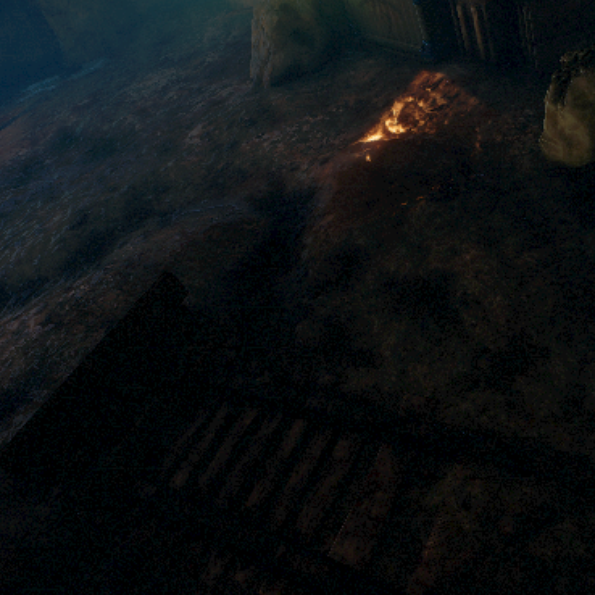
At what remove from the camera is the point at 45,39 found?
660 inches

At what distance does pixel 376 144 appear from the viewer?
15.4 feet

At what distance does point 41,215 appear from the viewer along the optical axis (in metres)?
7.21

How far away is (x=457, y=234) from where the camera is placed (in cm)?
322

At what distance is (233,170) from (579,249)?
13.3 ft

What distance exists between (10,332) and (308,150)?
3.16 meters

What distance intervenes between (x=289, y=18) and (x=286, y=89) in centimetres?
112

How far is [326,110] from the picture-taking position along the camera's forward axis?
19.1 feet

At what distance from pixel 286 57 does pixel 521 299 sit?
18.2ft

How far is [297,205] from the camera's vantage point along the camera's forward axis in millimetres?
4603

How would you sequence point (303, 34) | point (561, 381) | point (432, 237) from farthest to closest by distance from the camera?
point (303, 34)
point (432, 237)
point (561, 381)

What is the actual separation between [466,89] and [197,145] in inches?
136

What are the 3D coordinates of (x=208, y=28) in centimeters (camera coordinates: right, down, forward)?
(-182, -594, 1183)

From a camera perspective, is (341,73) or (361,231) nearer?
(361,231)

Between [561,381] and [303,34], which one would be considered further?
[303,34]

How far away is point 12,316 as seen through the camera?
16.9ft

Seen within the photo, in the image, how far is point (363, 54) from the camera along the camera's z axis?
6.76 meters

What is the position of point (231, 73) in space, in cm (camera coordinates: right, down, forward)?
(-99, -368, 873)

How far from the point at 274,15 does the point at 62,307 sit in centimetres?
485

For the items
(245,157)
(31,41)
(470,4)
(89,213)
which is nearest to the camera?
(470,4)

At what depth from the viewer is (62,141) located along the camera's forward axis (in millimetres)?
10034

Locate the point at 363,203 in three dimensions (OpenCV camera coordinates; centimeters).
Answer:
(53, -72, 391)

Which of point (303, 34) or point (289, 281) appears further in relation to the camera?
point (303, 34)
